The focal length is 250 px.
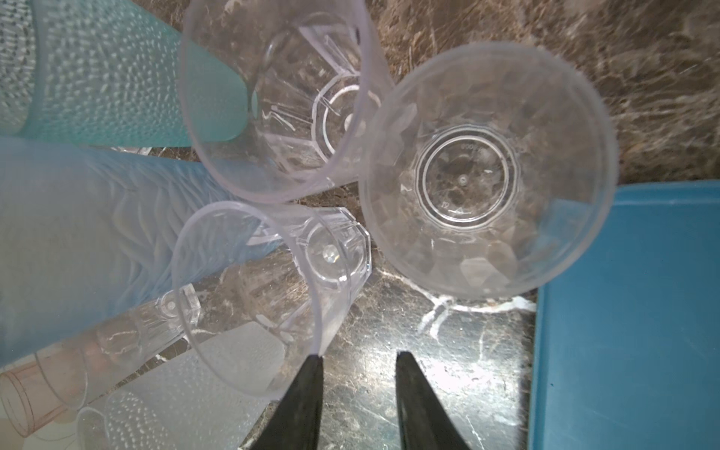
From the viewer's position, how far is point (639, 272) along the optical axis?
12.3 cm

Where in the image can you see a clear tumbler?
(249, 296)

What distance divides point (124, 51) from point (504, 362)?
260 millimetres

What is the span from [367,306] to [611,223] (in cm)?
14.5

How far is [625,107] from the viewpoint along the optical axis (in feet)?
0.40

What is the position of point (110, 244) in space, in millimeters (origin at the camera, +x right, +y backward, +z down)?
(-97, -99, 8)

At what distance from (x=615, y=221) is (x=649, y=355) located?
6.6 cm

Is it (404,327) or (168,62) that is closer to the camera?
(168,62)

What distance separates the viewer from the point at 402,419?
3.34 inches

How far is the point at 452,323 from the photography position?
166 millimetres

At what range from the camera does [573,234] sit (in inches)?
2.95

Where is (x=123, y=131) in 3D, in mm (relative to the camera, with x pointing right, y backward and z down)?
(-126, -135, -46)

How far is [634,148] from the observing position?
0.12 m

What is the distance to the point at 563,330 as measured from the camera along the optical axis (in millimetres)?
139

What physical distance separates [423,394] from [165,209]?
13.2cm

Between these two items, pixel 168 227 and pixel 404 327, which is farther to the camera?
pixel 404 327

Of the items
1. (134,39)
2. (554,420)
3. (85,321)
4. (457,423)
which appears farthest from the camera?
(457,423)

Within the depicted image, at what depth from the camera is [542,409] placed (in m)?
0.15
